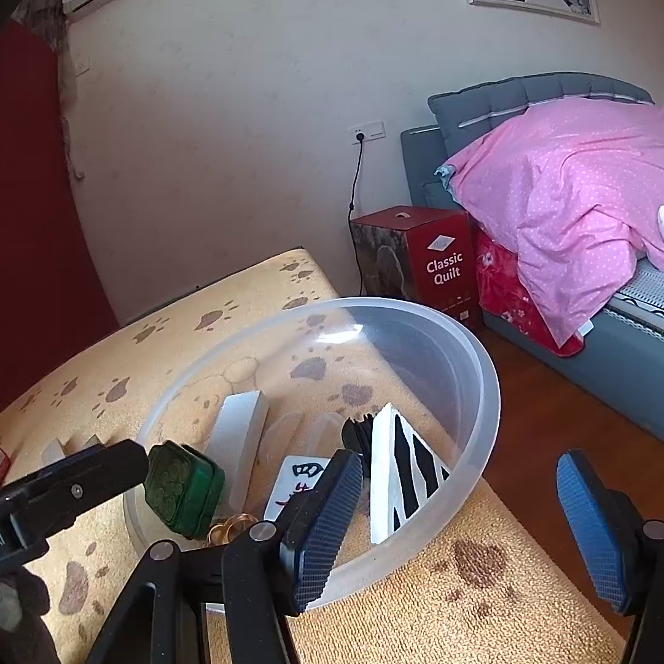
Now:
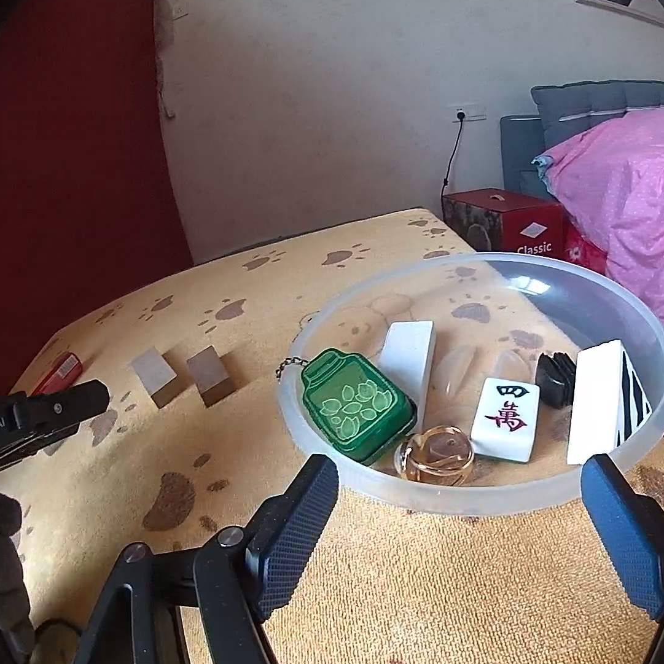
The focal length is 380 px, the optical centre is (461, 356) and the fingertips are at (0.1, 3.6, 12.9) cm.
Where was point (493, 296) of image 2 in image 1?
[334, 346]
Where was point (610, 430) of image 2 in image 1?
[392, 515]
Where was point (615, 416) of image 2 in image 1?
[390, 494]
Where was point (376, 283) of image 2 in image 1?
[225, 349]
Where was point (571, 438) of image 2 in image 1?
[371, 515]
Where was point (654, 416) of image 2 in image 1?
[451, 479]
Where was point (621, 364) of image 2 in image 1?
[394, 433]
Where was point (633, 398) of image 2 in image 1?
[417, 467]
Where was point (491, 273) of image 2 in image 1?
[340, 318]
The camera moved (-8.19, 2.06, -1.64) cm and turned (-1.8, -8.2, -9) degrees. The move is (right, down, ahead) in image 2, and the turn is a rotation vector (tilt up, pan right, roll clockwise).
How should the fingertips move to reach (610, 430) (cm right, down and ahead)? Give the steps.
In image 1: (392, 515)
Lens distortion: too large to triangulate
Depth ≈ 15.6 cm
Right of the camera ≈ 6.5 cm
Down from the camera ≈ 3.3 cm
Offset = (right, down, depth) - fingertips = (6.5, 3.3, 15.6) - (0.1, 3.6, 12.9) = (6.4, -0.3, 2.7) cm
Between the fingers? no
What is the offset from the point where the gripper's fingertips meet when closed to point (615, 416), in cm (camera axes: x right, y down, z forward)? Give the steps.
In image 1: (390, 494)
Lens distortion: too large to triangulate
Depth ≈ 15.8 cm
Right of the camera ≈ 6.9 cm
Down from the camera ≈ 2.6 cm
Offset = (right, down, depth) - fingertips = (6.9, 2.6, 15.8) - (0.1, 3.6, 12.9) = (6.8, -1.0, 2.9) cm
Between the fingers? no
